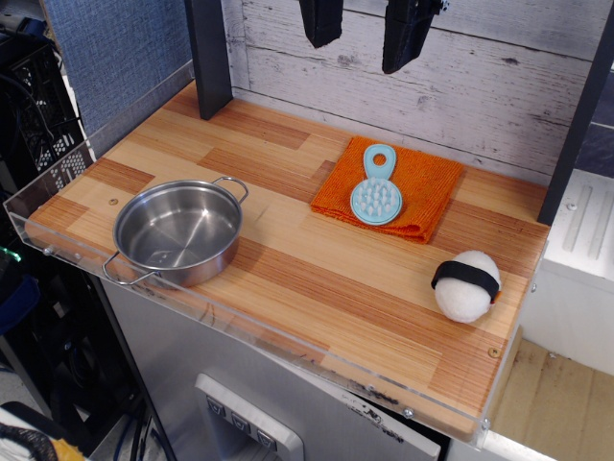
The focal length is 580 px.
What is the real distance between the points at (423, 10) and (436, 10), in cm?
0.7
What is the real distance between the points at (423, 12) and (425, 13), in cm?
0.1
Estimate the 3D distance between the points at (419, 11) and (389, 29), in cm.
1.8
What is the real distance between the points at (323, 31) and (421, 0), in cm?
7.7
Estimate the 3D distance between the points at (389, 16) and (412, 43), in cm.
3.1
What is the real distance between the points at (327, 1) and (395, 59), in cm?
6.3
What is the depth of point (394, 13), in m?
0.31
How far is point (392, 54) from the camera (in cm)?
32.5
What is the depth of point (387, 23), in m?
0.32
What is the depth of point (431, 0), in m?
0.30
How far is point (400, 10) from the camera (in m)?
0.30
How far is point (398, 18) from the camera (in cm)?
30.9
